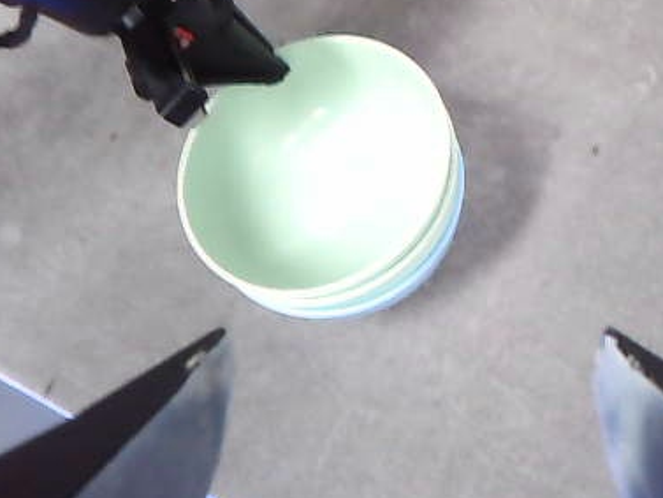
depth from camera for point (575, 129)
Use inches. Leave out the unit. 17.1
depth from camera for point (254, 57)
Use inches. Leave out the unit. 14.9
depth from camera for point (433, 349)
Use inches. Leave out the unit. 16.2
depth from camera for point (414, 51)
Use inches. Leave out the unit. 19.0
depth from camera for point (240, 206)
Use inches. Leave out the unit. 16.3
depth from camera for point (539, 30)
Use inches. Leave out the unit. 18.2
